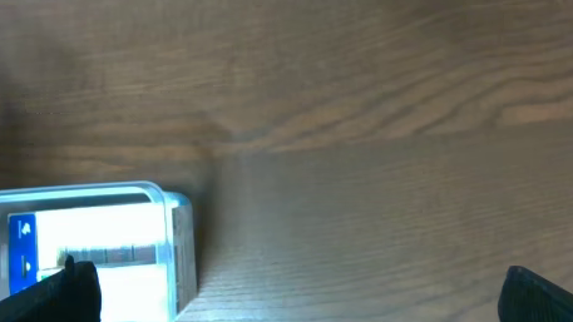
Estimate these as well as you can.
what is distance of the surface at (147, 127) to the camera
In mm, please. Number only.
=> 423
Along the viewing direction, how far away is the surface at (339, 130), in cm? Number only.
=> 39.7
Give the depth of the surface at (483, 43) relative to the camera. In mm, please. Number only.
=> 383
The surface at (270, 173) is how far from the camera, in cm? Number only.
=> 40.3
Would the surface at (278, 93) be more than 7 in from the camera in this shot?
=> yes
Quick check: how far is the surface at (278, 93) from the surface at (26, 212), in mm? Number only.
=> 269
